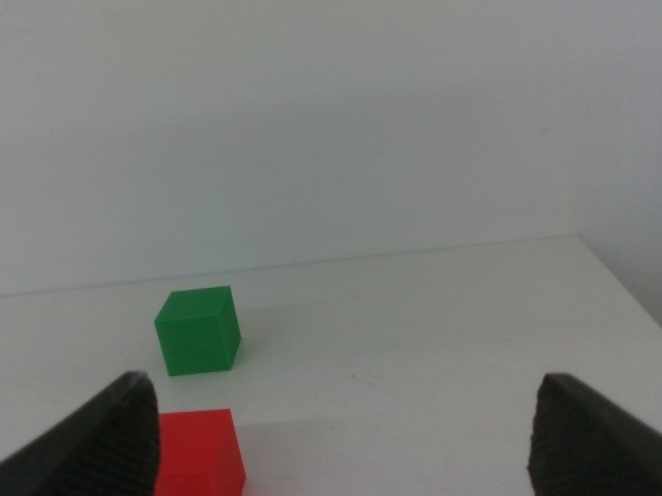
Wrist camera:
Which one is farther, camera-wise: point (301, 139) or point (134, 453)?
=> point (301, 139)
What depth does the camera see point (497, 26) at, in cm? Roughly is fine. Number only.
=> 57
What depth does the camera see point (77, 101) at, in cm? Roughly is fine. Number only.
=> 60
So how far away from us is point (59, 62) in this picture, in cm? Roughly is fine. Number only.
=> 59
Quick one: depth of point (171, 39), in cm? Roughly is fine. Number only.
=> 58
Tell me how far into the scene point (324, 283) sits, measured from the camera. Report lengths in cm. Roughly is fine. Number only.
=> 60
